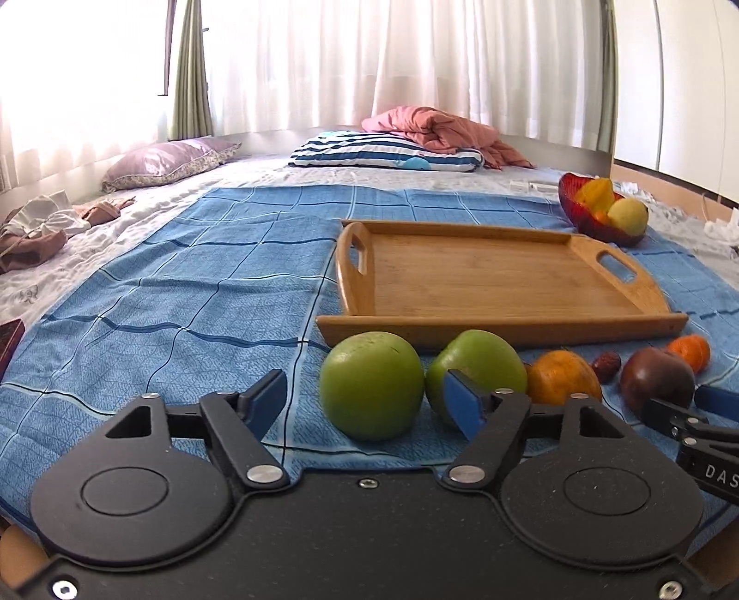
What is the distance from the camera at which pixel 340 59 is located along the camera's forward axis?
1.476m

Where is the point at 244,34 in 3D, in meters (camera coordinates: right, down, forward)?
(-0.658, -1.352, 1.356)

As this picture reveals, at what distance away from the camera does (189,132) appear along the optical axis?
1.413 metres

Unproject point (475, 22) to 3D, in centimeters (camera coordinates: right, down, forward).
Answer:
(55.5, -139.8, 132.6)

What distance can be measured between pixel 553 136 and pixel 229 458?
2.087 m

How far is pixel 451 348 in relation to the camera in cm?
18.8

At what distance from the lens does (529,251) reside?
440 mm

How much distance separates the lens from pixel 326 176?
3.313ft

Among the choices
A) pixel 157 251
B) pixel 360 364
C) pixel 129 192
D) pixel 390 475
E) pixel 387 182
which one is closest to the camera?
pixel 390 475

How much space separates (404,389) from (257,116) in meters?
1.831

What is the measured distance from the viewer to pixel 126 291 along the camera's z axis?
1.069ft

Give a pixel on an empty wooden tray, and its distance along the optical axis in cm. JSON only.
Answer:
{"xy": [485, 277], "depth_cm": 36.3}

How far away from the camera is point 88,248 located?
0.452m

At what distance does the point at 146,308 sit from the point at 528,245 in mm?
494

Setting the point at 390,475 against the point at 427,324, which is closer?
the point at 390,475

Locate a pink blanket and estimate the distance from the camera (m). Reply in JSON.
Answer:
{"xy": [439, 132], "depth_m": 1.157}

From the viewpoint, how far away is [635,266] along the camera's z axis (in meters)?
0.339

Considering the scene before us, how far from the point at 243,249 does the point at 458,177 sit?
839 mm

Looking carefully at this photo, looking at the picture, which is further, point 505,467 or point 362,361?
point 362,361
